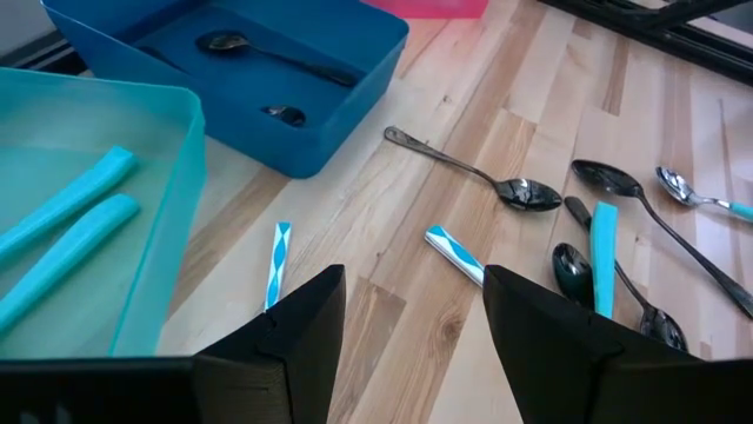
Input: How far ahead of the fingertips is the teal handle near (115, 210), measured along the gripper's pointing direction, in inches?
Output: 6 inches in the pointing direction.
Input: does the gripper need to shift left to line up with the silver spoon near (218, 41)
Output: yep
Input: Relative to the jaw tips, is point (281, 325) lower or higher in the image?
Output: In the image, point (281, 325) appears lower than the jaw tips.
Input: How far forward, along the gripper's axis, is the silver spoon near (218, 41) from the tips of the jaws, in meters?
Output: Around 0.33 meters to go.
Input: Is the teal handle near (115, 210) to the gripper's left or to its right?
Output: I'm going with left.
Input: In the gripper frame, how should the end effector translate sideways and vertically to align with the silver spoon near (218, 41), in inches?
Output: Move the gripper 7 inches to the left and 4 inches up.
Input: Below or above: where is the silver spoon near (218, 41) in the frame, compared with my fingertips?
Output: In the frame, the silver spoon near (218, 41) is above the fingertips.
